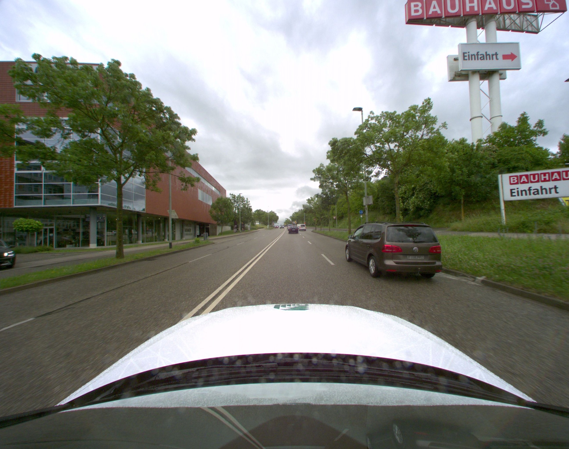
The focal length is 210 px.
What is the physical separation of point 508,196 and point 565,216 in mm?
2409

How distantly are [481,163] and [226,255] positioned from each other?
23079 mm

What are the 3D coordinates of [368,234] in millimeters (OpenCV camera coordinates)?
(2504, 352, 6662)

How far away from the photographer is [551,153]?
20.1 meters

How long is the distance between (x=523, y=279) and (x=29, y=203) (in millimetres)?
34124

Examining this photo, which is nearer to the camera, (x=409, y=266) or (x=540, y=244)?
(x=409, y=266)

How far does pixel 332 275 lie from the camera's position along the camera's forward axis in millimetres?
6342

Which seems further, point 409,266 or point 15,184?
point 15,184

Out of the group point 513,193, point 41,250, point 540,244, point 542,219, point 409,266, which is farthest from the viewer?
point 41,250

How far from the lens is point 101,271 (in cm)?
884

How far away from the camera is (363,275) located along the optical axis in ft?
20.9

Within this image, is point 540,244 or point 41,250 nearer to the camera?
point 540,244

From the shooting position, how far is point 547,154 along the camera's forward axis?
67.7ft

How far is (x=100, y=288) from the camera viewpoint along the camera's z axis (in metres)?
6.02

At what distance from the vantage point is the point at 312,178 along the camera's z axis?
22.2 m

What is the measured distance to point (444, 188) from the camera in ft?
66.6

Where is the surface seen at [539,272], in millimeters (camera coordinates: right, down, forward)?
(5593, 1087, 4752)

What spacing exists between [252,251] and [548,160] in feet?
94.8

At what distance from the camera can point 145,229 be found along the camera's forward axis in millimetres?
31231

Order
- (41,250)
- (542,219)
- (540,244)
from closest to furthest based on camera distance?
(540,244)
(542,219)
(41,250)

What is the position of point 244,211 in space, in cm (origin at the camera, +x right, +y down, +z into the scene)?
(-1209, -335, 5886)

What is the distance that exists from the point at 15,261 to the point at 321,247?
17.0 m

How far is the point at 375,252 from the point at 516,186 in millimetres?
12078
